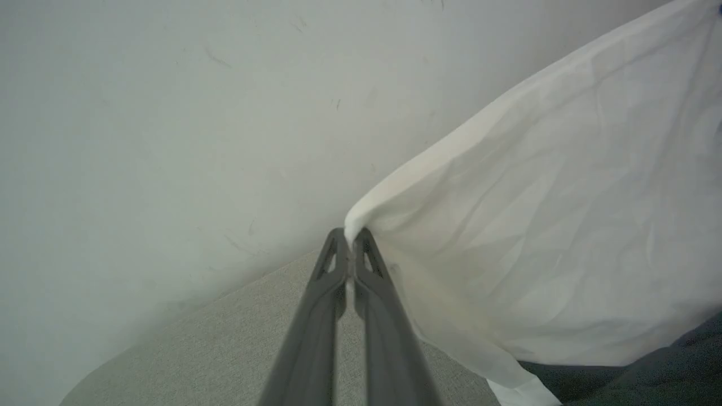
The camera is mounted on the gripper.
**the point at x=196, y=370 further from lens than the point at x=390, y=166**
no

**Range to the point at x=276, y=158? Answer in centimeters.**
39.0

**Taking depth into account, what's the distance between the point at x=170, y=137 and the point at x=184, y=34? Answer in centimeters.**
11.8

**Checking: how far is the point at x=247, y=25 from my camera right now? Answer in centimeters.**
28.6

**I want to know how far the point at x=276, y=25 is from the camera. Answer in centimeters.**
29.5

**Estimate depth: the point at x=170, y=137. Answer in centimeters.**
32.6

**From where this photo was taken, how far away is the point at x=184, y=34? Answer in centimeters.**
27.2

